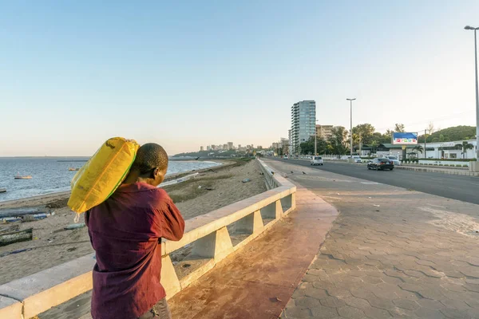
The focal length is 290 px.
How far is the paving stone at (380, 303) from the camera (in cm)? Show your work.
Edges: (368, 303), (394, 304)
Physical size: about 26.5 cm
Apparent size = sqrt((394 - 368)^2 + (304 - 303)^2) = 26 px
Depth = focal length * physical size / apparent size = 290 * 26.5 / 26 = 295.6 cm
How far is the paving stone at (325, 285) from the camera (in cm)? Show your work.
Edges: (312, 284), (335, 283)
Physical size: about 26.5 cm
Apparent size = sqrt((335 - 312)^2 + (284 - 283)^2) = 23 px
Depth = focal length * physical size / apparent size = 290 * 26.5 / 23 = 334.1 cm
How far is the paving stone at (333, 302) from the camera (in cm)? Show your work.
Edges: (317, 300), (345, 302)
Physical size: about 29.9 cm
Apparent size = sqrt((345 - 317)^2 + (302 - 300)^2) = 28 px
Depth = focal length * physical size / apparent size = 290 * 29.9 / 28 = 309.7 cm
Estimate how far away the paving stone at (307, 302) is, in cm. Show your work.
Edges: (294, 302), (317, 302)
Physical size: about 23.7 cm
Apparent size = 317 - 294 = 23 px
Depth = focal length * physical size / apparent size = 290 * 23.7 / 23 = 298.8 cm
